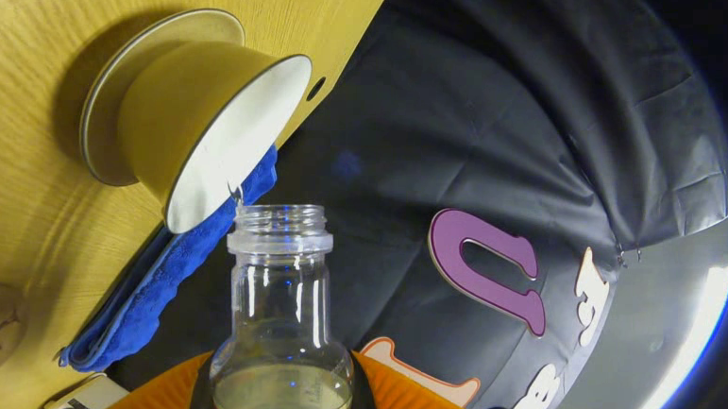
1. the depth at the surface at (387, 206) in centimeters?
Approx. 58.0 cm.
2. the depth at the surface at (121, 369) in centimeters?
Approx. 31.6 cm.
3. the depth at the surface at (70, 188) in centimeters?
Approx. 9.9 cm.
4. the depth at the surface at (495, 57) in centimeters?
Approx. 56.9 cm.
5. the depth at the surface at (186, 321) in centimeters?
Approx. 39.7 cm.
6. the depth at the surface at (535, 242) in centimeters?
Approx. 62.0 cm.
